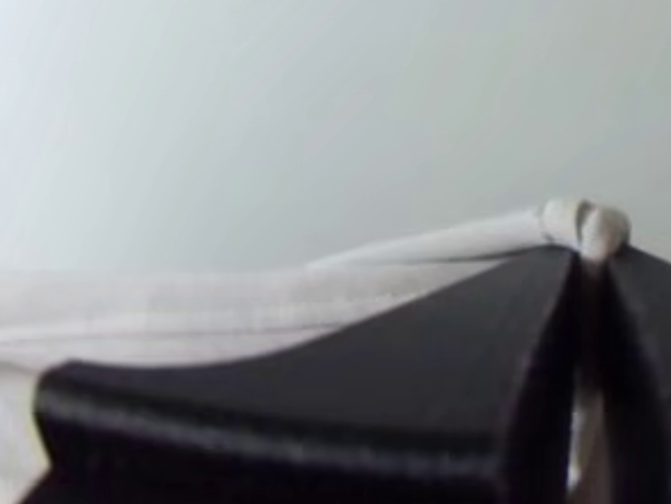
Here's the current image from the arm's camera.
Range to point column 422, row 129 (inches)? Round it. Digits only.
20

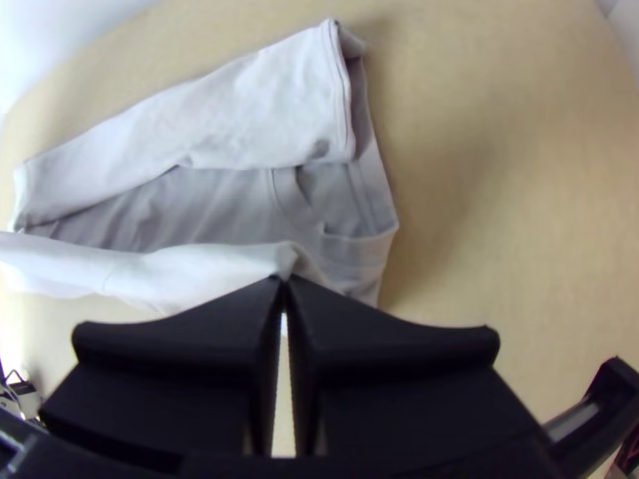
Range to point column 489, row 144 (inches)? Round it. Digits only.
8

